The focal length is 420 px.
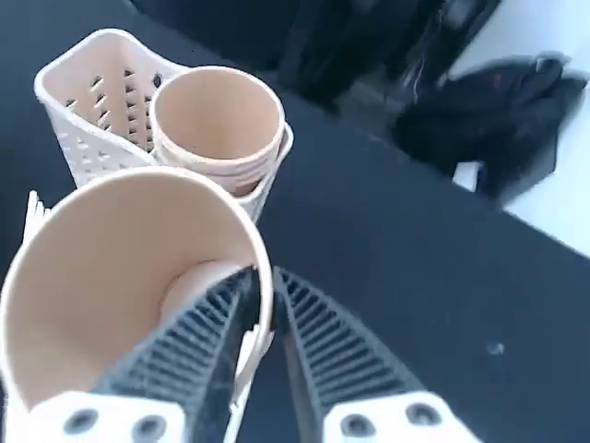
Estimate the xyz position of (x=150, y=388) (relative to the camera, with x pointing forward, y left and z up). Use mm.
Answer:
(83, 27, -34)

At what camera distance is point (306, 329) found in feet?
0.328

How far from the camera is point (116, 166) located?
0.270m

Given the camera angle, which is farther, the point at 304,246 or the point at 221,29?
the point at 221,29

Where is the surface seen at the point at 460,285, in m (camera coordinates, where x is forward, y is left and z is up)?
(0.427, -0.174, -0.071)

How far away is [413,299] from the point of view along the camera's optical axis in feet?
1.342

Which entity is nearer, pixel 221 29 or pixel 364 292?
pixel 364 292

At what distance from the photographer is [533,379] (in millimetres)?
392

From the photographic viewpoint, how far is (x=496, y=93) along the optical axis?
103.3 cm

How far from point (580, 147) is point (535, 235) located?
51.8cm

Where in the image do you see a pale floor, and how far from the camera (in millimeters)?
(558, 197), 856 millimeters

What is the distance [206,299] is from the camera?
0.108 m

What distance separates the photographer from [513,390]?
383 millimetres

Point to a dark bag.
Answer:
[516,102]

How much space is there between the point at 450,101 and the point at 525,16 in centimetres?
25.3

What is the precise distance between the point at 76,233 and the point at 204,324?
0.250ft

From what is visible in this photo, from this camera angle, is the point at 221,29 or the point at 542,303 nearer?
the point at 542,303

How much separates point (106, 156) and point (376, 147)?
1.060ft

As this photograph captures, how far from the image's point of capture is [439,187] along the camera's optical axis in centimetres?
48.9
